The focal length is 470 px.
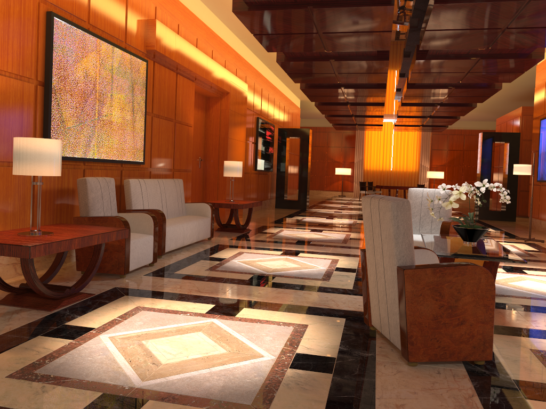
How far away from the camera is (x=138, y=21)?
6.38 m

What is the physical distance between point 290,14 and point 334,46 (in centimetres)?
172

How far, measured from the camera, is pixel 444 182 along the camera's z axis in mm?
24564

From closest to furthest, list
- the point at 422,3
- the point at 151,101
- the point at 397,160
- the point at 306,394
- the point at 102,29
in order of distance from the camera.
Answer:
the point at 306,394
the point at 102,29
the point at 151,101
the point at 422,3
the point at 397,160

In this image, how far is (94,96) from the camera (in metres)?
5.39

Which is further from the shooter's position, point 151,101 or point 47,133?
point 151,101

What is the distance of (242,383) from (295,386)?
27 cm

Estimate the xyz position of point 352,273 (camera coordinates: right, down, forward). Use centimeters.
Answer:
(89, 98, 527)

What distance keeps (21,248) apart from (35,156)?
0.72 m

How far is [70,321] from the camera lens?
325cm

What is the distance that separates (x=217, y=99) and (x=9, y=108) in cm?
594

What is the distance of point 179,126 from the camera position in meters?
7.83

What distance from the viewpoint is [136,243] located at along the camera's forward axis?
477 centimetres

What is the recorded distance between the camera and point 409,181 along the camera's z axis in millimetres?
24861

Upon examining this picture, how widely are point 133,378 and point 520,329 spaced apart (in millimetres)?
2764

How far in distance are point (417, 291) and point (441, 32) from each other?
5502 millimetres

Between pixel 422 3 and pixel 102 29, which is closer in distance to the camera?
pixel 102 29

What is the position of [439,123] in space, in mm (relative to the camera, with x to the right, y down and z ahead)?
(6423, -2414, 18270)

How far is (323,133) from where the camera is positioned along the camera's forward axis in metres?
25.9

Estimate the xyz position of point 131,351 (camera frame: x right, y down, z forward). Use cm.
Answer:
(-83, 97, 278)

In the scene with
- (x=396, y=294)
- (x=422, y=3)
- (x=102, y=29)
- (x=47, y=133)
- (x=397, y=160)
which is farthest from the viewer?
(x=397, y=160)

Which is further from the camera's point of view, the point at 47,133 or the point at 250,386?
the point at 47,133

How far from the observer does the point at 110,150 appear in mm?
5755
